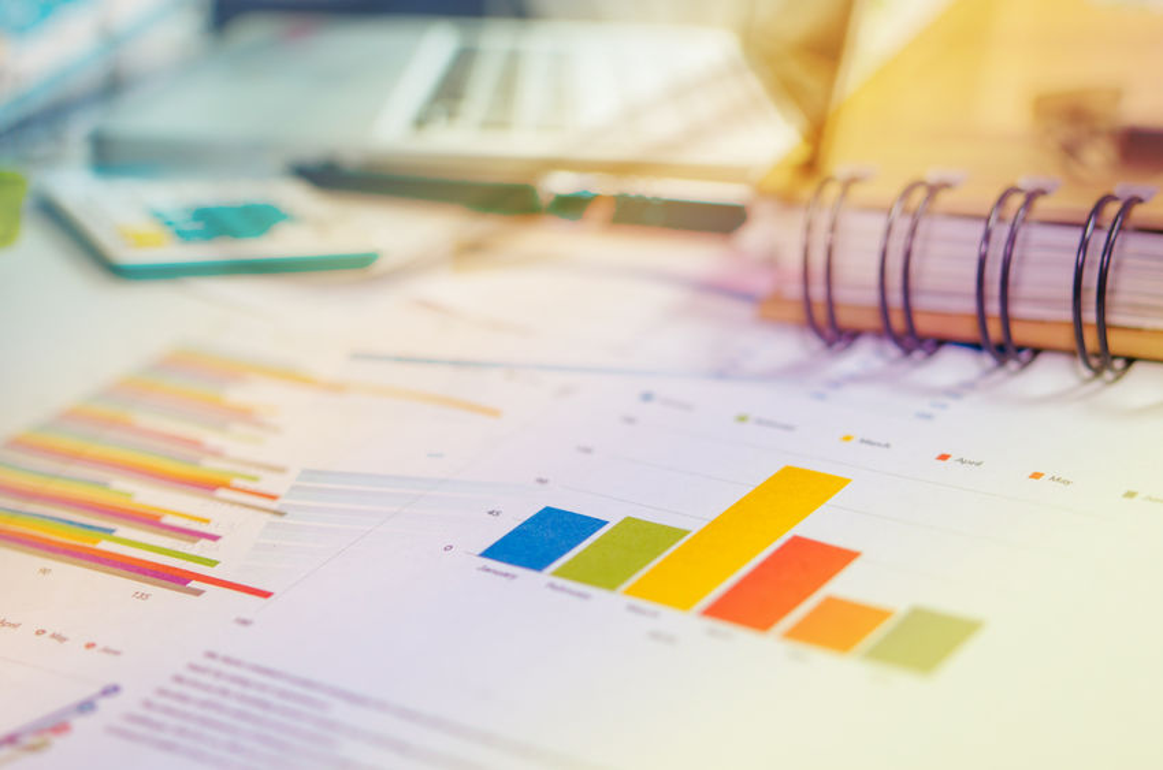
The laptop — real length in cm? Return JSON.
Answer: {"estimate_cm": 31.0}
